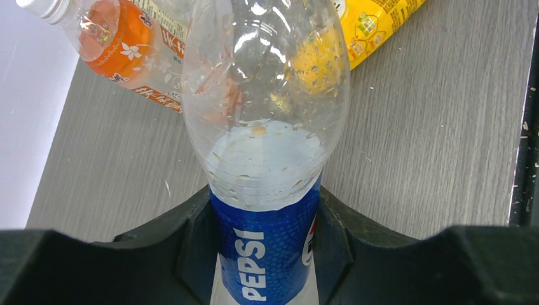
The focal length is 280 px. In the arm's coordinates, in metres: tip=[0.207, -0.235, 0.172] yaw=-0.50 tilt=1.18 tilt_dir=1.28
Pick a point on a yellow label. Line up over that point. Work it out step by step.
Yellow label: at (373, 18)
Going straight down, the gripper lands at: (332, 204)
Gap right in the picture ≈ 0.061 m
Gap up in the picture ≈ 0.160 m
Picture right, in the arm's axes = (cos(yaw), sin(yaw)) = (cos(-0.50), sin(-0.50)) = (0.878, -0.479)
Picture up, in the arm's axes = (-sin(yaw), cos(yaw)) = (0.479, 0.878)
Move = gap right × picture right + gap up × picture up = 0.061 × (0.878, -0.479) + 0.160 × (0.479, 0.878) = (0.130, 0.111) m
Target = tip + move = (0.207, -0.235) + (0.130, 0.111) = (0.337, -0.124) m
Length of the move = √(0.130² + 0.111²) = 0.171 m
Lined up to begin with (within 0.02 m)? 0.171 ≥ 0.02, so no
